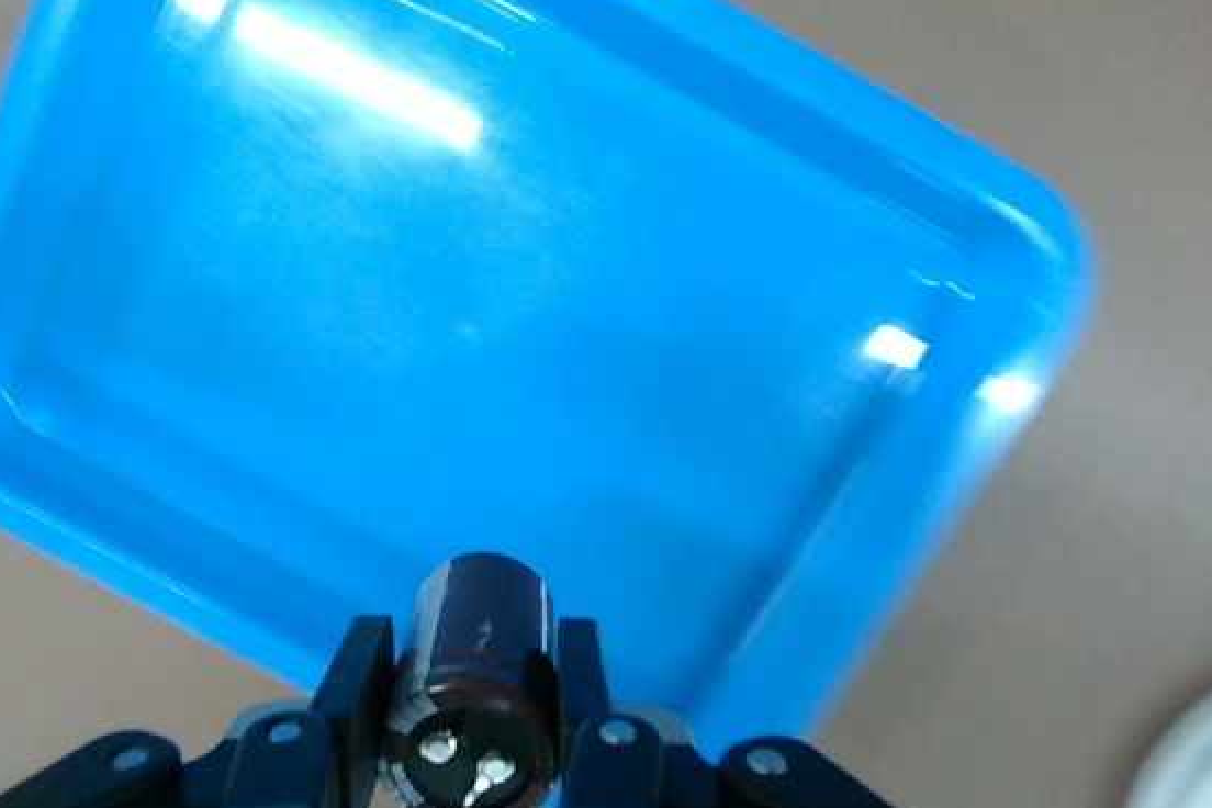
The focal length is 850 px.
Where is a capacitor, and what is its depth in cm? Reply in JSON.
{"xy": [470, 719], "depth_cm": 13.4}
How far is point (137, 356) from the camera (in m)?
0.310
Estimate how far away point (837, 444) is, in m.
0.301
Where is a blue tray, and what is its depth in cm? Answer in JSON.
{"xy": [398, 233], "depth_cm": 29.6}
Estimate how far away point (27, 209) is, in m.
0.286
